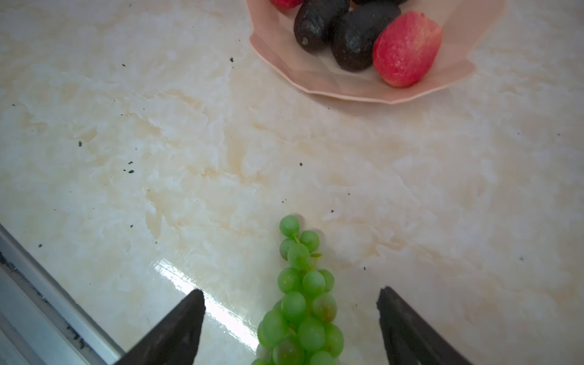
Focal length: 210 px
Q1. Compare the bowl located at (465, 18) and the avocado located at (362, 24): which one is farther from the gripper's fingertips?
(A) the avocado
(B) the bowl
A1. B

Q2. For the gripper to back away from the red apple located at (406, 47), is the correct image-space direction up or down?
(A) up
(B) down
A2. B

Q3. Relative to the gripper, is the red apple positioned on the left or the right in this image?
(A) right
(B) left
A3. A

